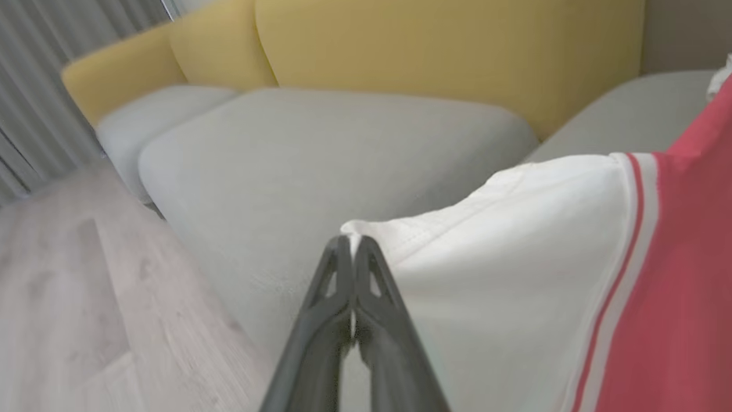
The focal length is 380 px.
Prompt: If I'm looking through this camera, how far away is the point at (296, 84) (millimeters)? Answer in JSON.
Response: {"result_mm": 1340}

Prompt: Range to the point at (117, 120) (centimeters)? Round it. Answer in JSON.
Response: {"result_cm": 175}

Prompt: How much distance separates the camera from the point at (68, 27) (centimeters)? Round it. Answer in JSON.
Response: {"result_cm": 256}

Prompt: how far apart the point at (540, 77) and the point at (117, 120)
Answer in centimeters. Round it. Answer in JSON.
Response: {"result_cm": 183}

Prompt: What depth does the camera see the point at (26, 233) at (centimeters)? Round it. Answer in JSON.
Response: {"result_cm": 193}

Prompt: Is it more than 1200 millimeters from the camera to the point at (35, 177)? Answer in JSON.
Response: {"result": true}

